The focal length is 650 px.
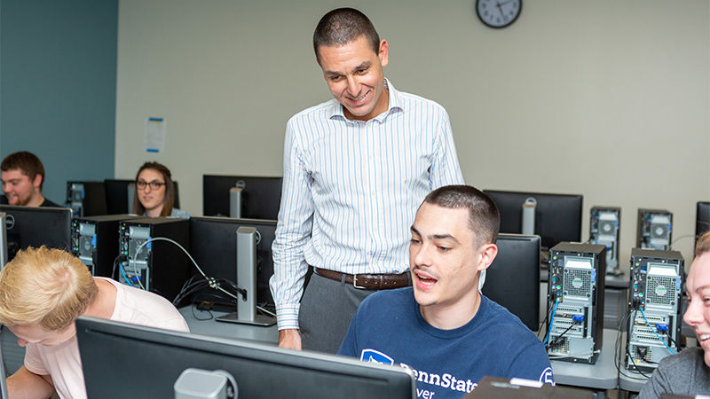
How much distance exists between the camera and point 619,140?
15.0 ft

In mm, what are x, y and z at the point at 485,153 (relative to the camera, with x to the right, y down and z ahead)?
(972, -339, 4863)

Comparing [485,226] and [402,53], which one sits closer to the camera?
[485,226]

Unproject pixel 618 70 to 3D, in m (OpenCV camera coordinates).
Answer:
(1.83, -0.90, 4.56)

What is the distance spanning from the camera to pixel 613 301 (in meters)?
3.17

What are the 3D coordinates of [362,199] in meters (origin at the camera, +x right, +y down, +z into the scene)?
(0.02, 0.00, 1.75)

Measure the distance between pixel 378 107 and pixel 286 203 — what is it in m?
0.37

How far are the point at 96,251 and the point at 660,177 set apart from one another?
3.69m

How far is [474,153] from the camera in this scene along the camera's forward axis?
4895 mm

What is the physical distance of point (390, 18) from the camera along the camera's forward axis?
198 inches

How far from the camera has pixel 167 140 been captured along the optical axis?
5.72m

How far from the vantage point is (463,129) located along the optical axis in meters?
4.91

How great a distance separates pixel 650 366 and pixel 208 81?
4.46 metres

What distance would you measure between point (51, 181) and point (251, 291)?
3.42 meters

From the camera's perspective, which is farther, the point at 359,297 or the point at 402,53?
the point at 402,53

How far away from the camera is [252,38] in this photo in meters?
5.45

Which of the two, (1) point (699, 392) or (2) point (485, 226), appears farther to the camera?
(2) point (485, 226)

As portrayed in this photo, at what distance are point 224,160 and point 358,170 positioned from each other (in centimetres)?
394

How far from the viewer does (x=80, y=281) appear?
143 centimetres

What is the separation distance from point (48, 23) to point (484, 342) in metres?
4.92

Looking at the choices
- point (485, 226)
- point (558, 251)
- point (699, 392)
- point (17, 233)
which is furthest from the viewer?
point (17, 233)

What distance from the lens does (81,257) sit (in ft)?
8.46

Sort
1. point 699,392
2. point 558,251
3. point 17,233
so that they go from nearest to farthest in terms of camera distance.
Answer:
1. point 699,392
2. point 558,251
3. point 17,233
